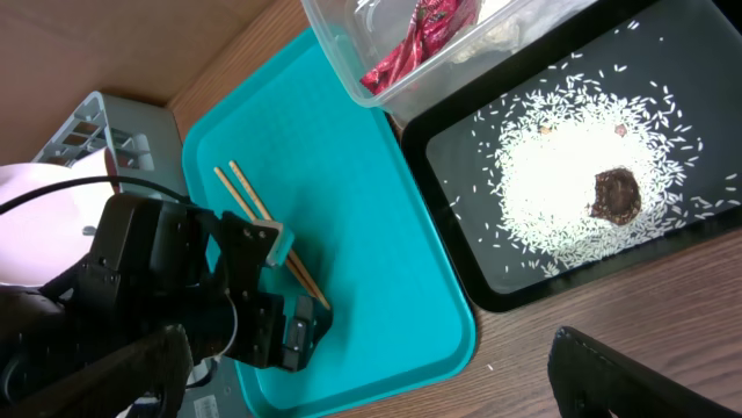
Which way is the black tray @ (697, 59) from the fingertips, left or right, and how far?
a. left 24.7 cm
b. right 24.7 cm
b
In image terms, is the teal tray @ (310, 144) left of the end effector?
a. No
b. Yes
b
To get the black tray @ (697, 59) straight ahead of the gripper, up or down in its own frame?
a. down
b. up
b
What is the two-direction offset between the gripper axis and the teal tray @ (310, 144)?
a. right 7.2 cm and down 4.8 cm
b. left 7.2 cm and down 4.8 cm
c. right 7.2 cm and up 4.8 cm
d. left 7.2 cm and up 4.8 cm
b
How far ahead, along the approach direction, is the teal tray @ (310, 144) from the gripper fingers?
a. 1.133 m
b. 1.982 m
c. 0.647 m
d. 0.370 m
d
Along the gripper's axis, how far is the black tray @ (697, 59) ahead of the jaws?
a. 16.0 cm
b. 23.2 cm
b
